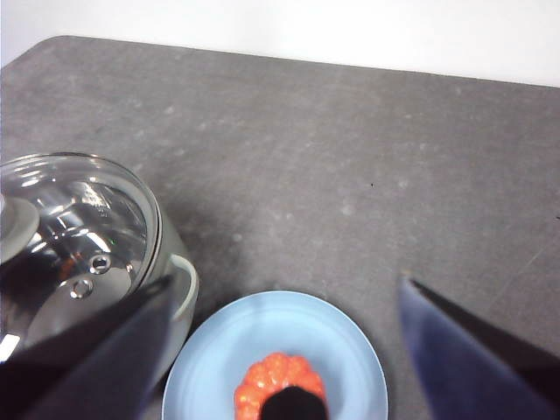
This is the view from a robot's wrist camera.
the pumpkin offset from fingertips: 0.4 centimeters left, then 17.4 centimeters down, then 14.4 centimeters forward.
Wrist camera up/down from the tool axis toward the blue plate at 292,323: Down.
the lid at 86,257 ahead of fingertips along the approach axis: 27.6 centimeters.
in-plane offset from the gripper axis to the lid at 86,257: 22.2 centimeters left, then 13.7 centimeters down.
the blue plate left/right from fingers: 0.6 centimeters right.
